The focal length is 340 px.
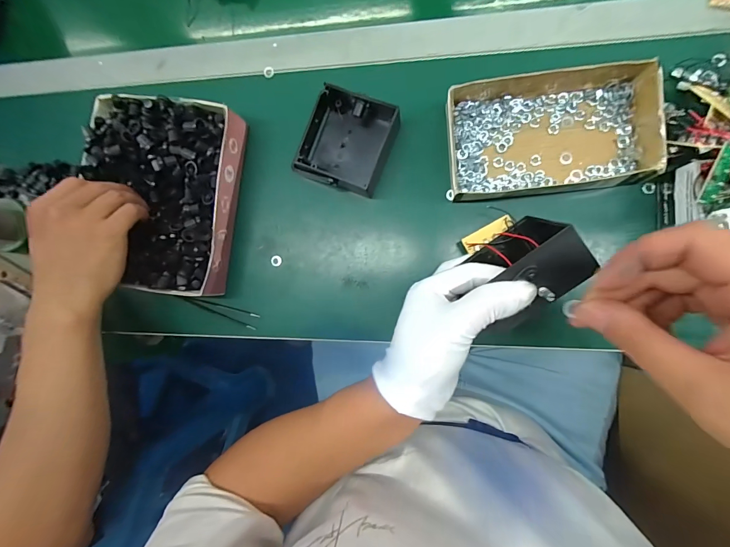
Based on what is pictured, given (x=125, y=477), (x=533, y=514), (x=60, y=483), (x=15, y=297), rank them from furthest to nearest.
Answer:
(x=125, y=477)
(x=15, y=297)
(x=60, y=483)
(x=533, y=514)

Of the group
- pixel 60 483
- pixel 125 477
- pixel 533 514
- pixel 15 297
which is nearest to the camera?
pixel 533 514

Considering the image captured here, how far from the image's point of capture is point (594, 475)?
417 mm

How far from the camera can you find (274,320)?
382 millimetres

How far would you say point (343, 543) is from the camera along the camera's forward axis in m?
0.22

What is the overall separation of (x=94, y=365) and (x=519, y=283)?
0.38m

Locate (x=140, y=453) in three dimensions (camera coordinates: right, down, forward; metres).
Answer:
(-0.450, 0.358, 0.670)

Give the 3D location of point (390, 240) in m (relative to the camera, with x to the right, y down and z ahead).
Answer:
(0.027, -0.036, 0.365)

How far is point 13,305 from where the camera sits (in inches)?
14.30

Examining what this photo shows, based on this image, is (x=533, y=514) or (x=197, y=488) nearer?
(x=533, y=514)

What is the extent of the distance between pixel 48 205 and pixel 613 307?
44.4 centimetres

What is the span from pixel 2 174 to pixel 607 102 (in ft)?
2.24

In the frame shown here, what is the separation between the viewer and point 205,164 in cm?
34.3

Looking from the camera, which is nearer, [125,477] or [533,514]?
[533,514]

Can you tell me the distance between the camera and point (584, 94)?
330 mm

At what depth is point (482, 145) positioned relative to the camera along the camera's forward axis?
1.129 ft

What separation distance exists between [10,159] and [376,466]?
22.15 inches

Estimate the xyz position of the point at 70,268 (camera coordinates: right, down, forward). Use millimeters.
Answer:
(-254, -4, 290)

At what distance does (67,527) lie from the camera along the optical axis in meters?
0.30

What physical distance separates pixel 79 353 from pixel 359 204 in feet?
0.97

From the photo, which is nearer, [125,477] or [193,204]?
[193,204]

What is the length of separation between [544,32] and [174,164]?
0.40 m

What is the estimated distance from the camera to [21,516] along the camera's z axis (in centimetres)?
27.3
